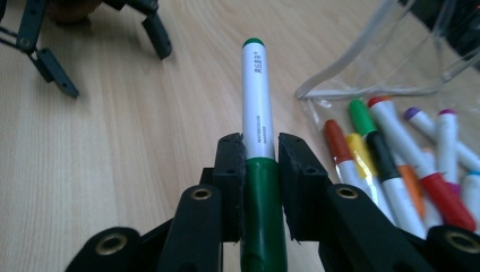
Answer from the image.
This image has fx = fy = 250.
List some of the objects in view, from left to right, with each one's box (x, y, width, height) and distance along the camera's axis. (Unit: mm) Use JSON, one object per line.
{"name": "clear plastic bag", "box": [295, 0, 185, 100], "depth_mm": 378}
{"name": "yellow marker", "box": [346, 134, 51, 92], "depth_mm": 214}

